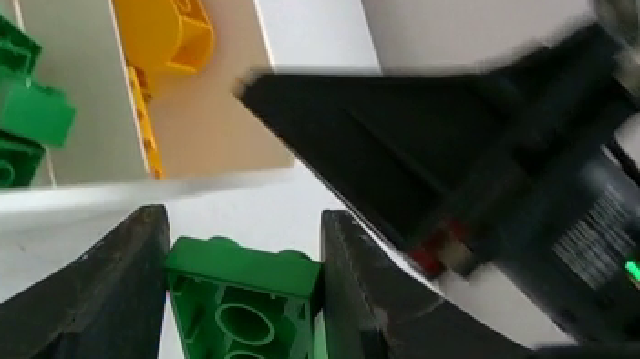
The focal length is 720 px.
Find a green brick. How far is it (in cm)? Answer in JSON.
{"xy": [6, 159], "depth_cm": 28.9}
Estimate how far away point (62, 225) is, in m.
0.357
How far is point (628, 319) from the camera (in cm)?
23.6
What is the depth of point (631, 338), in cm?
23.6
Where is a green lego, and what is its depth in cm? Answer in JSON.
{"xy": [30, 110], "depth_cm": 27.9}
